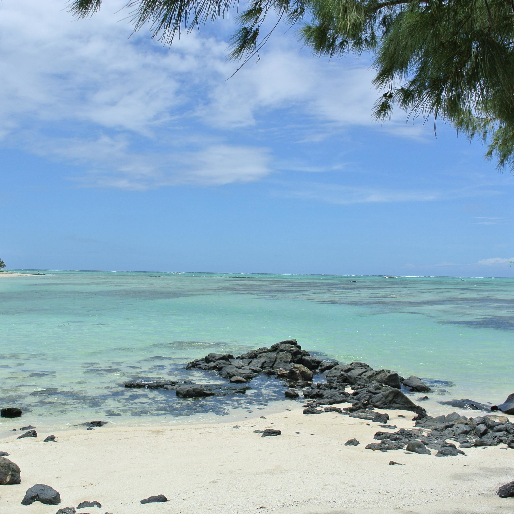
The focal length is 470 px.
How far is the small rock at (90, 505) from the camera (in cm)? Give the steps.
Edge pixels: (76, 506), (101, 505)
True size ≈ 16.8 cm
Size in the image = √((101 - 76)² + (506 - 505)²) = 25 px
Depth = focal length · true size / size in the image = 470 · 16.8 / 25 = 315.8 cm
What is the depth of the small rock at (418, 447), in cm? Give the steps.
Edge pixels: (405, 447), (431, 453)
True size ≈ 24.5 cm
Size in the image = √((431 - 405)² + (453 - 447)²) = 27 px
Depth = focal length · true size / size in the image = 470 · 24.5 / 27 = 426.5 cm
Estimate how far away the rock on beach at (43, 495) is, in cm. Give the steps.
Edge pixels: (22, 500), (60, 499)
True size ≈ 26.1 cm
Size in the image = √((60 - 22)² + (500 - 499)²) = 38 px
Depth = focal length · true size / size in the image = 470 · 26.1 / 38 = 322.8 cm
